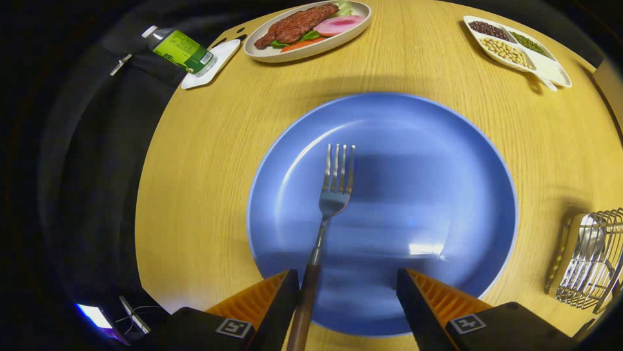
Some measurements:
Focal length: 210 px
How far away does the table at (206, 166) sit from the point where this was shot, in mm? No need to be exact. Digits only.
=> 251
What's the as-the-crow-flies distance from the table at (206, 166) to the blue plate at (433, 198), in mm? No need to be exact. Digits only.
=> 255
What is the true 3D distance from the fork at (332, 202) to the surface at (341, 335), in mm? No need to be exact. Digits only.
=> 142
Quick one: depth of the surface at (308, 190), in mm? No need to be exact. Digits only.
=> 171
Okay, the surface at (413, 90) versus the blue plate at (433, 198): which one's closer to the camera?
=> blue plate at (433, 198)
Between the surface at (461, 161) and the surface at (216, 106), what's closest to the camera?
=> surface at (461, 161)
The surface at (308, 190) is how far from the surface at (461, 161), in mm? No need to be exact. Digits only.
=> 125
